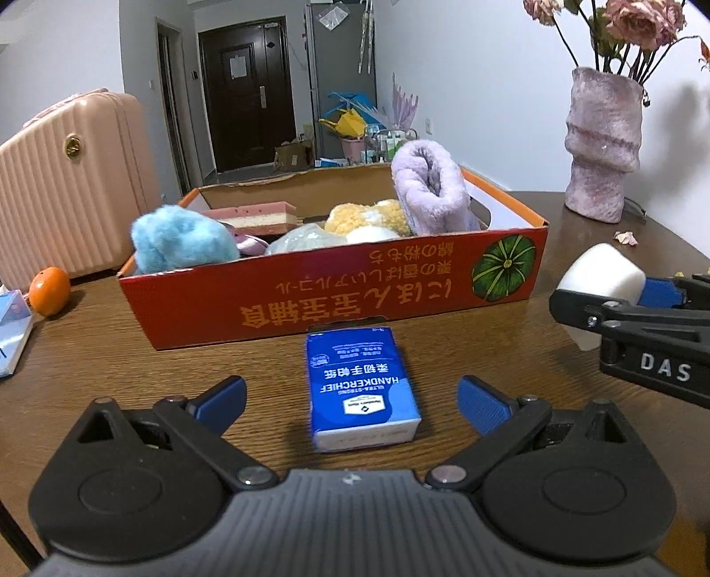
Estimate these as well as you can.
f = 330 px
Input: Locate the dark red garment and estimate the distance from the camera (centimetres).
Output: I can't spot any dark red garment.
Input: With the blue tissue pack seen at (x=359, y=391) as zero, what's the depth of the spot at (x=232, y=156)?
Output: Seen from the camera, the spot at (x=232, y=156) lies further off than the blue tissue pack seen at (x=359, y=391) by about 395.7 cm.
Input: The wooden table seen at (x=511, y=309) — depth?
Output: The range from the camera to the wooden table seen at (x=511, y=309) is 25.2 cm.
